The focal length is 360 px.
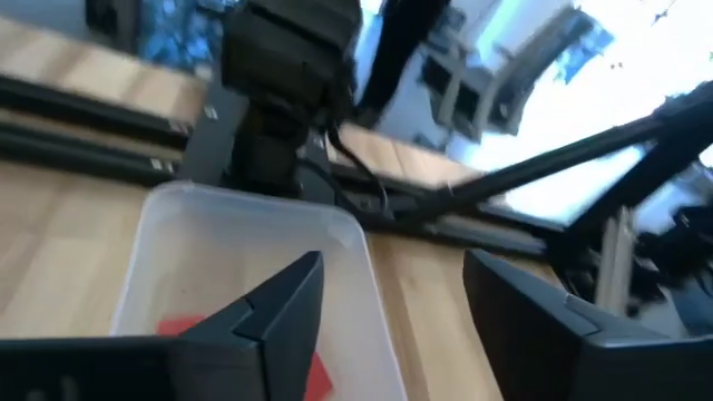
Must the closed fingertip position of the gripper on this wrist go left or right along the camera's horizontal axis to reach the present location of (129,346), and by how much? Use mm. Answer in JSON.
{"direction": "left", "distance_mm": 33}

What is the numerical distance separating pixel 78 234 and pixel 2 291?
0.045 m

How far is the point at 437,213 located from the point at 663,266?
42.2 cm

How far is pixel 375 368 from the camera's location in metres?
0.209

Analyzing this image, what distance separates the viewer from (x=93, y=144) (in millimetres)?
250

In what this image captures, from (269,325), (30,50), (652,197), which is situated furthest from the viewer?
(652,197)

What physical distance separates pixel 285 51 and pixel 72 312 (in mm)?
181

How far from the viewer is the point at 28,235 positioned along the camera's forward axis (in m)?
0.206

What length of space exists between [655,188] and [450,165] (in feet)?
0.733

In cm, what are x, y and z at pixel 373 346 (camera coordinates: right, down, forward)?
(0.8, 8.3, 21.0)

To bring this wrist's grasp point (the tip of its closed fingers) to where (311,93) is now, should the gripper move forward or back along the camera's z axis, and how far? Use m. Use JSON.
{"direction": "forward", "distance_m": 0.107}

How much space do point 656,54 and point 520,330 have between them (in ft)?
10.838

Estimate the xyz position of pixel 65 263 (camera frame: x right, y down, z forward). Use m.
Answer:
(-0.168, 0.034, 0.204)

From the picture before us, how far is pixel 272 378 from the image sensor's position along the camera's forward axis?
2.55 inches

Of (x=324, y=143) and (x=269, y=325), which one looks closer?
(x=269, y=325)

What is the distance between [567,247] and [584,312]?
1.332ft

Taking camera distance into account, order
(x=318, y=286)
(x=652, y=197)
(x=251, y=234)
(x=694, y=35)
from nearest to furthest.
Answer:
(x=318, y=286), (x=251, y=234), (x=652, y=197), (x=694, y=35)

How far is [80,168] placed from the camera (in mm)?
245

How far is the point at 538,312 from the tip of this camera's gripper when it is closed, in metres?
0.047

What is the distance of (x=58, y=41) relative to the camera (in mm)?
329

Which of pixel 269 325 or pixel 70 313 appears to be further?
pixel 70 313

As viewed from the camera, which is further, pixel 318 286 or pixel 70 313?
pixel 70 313

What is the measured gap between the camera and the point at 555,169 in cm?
30.4

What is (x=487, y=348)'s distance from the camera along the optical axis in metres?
0.091

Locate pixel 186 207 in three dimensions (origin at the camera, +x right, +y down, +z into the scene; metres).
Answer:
(-0.108, 0.002, 0.224)

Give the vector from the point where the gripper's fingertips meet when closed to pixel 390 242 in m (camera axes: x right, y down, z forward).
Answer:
(0.018, 0.016, 0.222)

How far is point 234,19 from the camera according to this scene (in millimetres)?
190
